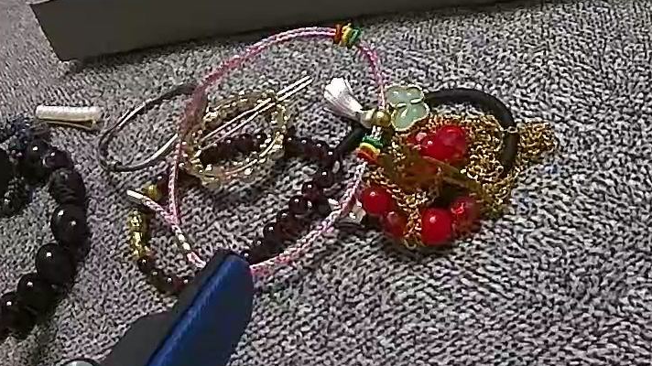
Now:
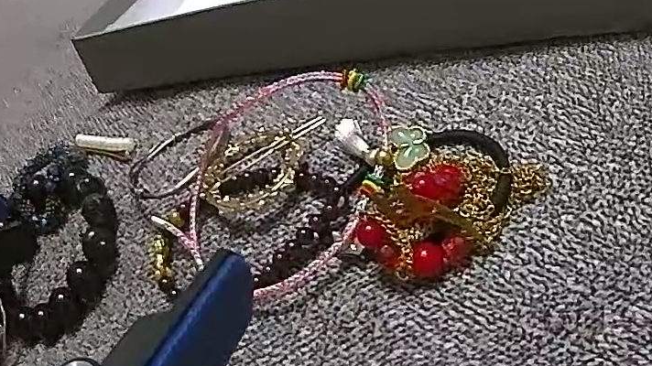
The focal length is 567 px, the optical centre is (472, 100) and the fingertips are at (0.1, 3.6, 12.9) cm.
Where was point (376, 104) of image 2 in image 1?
[370, 61]
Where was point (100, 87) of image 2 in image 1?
[60, 55]
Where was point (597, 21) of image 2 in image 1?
out of view
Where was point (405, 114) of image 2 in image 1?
[397, 73]
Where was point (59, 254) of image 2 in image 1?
[25, 237]
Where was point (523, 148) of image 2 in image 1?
[526, 107]
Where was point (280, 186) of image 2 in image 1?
[268, 152]
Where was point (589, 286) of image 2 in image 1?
[608, 248]
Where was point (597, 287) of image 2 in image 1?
[616, 248]
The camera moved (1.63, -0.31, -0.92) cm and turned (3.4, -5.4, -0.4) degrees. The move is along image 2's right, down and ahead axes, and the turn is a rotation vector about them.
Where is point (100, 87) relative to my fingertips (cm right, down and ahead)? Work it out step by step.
In image 1: (60, 55)
Lens distortion: too large to triangulate
Depth by eye: about 25.6 cm
Right of the camera: about -20.0 cm
Down from the camera: about -0.7 cm
From the fingertips = (right, down, depth) - fingertips = (-20.0, -0.7, 25.6) - (0.1, 3.6, 12.9) = (-20.1, -4.3, 12.7) cm
Between the fingers? no
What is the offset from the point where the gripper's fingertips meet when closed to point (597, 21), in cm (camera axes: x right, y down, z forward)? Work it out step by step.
In image 1: out of view, so can't triangulate
Depth by eye: about 21.0 cm
Right of the camera = (x - centre x) * depth / focal length = (597 - 472) * 21.0 / 567 = 4.6 cm
Down from the camera = (y - centre y) * depth / focal length = (21 - 100) * 21.0 / 567 = -2.9 cm
From the fingertips = (right, down, depth) - fingertips = (4.6, -2.9, 21.0) - (0.1, 3.6, 12.9) = (4.5, -6.5, 8.1) cm
Between the fingers? no
